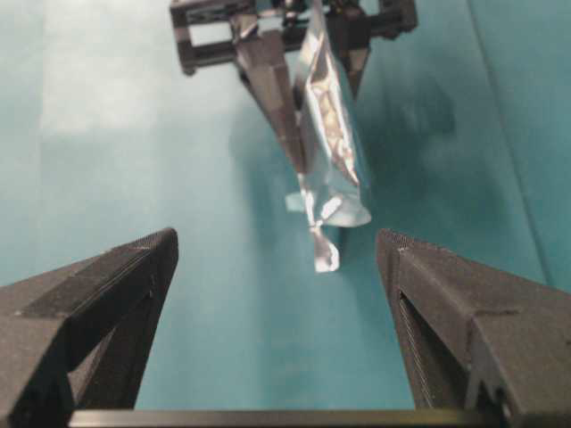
Q1. Who's farther from the camera here, the spot at pixel x=499, y=305 or the spot at pixel x=293, y=134?
A1. spot at pixel x=293, y=134

Q2. what is distance of the spot at pixel x=215, y=284 to the camera
In centimeters, please.
A2. 38.6

Q3. The spot at pixel x=518, y=78 closer than 100 cm to the lens? (Y/N)
A3. Y

Q4. Is it more than 19 cm from the camera to the spot at pixel x=258, y=321? (Y/N)
A4. Y

Q5. Need depth of the spot at pixel x=237, y=384 from the camera. In centimeters, please.
A5. 36.4

Q6. Q: distance between the spot at pixel x=499, y=305 and the spot at pixel x=293, y=134 in centimeters?
A6. 27.0

Q7. Quick one: depth of the spot at pixel x=548, y=264 in centimeters?
A7. 37.0

Q8. Roughly how far is the spot at pixel x=258, y=321 from the spot at pixel x=548, y=264 in the actual scene in centimeters?
A8. 18.9

